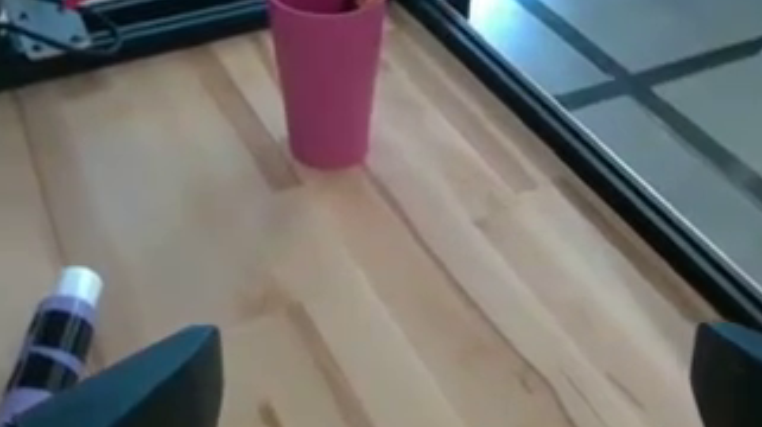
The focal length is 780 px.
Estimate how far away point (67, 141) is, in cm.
56.9
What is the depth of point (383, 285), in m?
0.486
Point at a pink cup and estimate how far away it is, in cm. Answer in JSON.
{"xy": [326, 34], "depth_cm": 47.6}
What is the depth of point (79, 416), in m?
0.076
